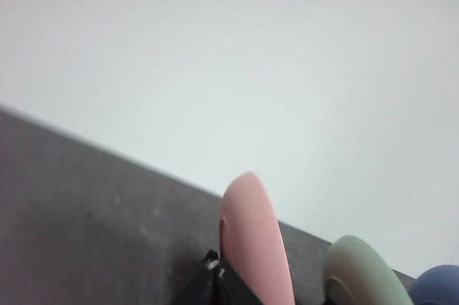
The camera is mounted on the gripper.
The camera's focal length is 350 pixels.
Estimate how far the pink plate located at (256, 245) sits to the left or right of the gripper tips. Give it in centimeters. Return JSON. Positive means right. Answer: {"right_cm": 2.8}
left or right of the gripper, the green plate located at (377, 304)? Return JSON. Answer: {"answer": "right"}
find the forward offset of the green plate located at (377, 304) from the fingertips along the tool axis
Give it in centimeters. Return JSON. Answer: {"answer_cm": 14.3}
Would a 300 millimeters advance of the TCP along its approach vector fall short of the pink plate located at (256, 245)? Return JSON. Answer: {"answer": false}
